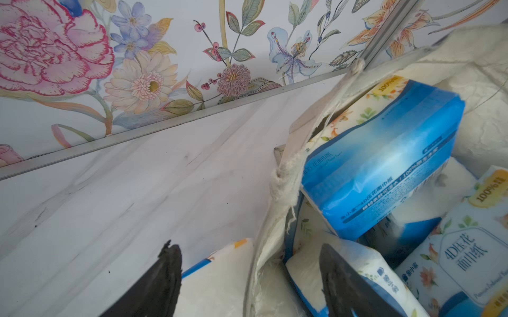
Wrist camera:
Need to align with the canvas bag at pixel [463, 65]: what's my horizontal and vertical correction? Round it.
19 cm to the right, 8 cm up
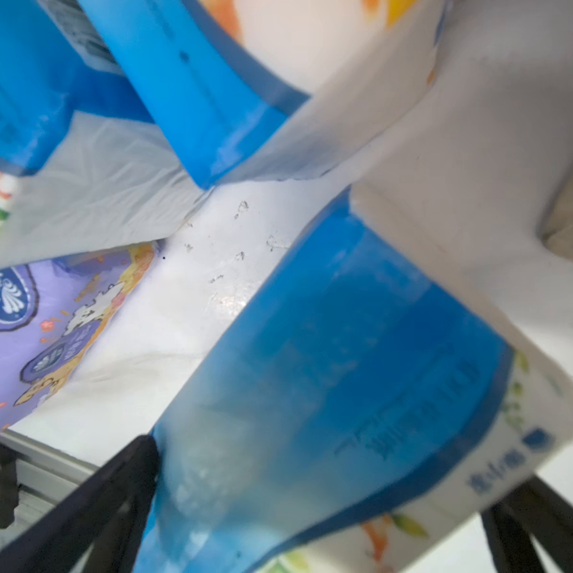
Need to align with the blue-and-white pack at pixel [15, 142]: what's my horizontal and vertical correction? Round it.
7 cm to the left, 8 cm up
